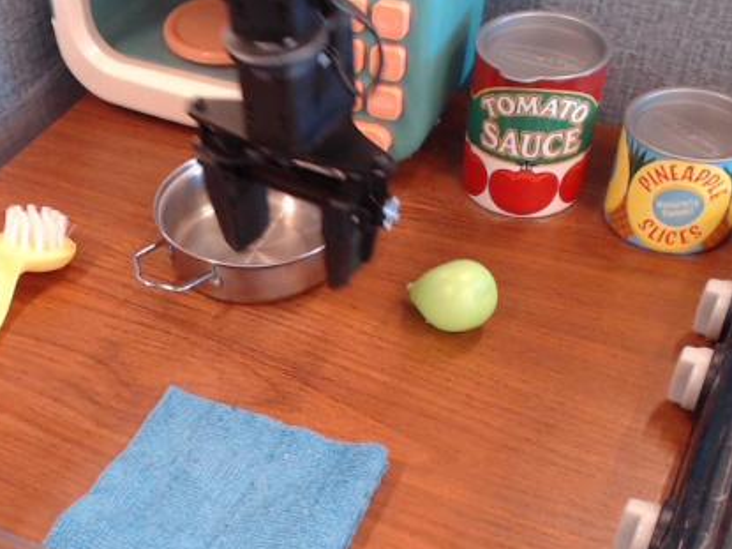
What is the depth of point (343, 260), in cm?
45.3
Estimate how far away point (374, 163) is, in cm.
42.2
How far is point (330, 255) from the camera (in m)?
0.456
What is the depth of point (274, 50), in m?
0.399
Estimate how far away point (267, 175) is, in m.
0.461
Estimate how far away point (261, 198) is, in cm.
49.7
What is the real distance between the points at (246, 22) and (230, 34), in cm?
1.2
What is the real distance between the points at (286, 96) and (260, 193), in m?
0.085
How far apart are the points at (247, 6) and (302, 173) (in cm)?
7.8
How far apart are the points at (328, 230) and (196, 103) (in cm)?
8.2
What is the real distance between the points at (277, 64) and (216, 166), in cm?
7.3
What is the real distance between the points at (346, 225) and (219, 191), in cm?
6.8
